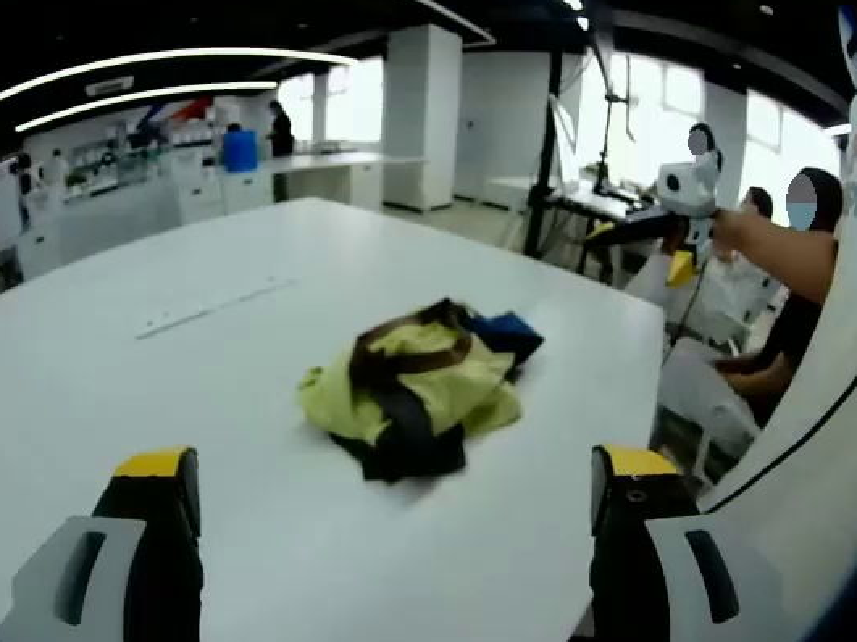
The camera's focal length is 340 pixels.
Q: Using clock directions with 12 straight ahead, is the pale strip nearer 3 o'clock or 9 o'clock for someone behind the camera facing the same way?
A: 9 o'clock
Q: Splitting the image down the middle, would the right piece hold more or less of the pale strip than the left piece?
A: Less
